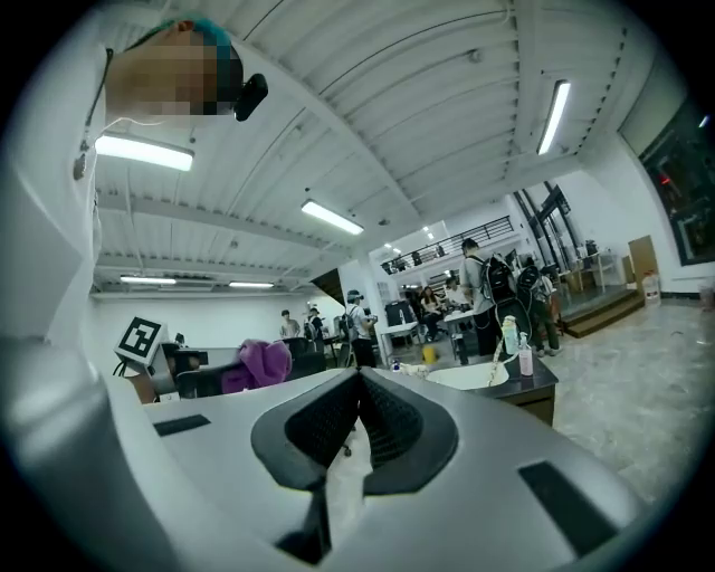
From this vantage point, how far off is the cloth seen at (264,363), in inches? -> 7.9 inches
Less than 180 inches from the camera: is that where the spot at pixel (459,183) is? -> yep
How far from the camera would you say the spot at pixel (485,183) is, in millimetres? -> 2413 millimetres
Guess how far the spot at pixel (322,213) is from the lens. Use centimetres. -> 204.2 centimetres
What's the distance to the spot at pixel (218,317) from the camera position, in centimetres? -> 341.6 centimetres
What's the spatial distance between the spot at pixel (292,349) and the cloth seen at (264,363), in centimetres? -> 112.5 centimetres
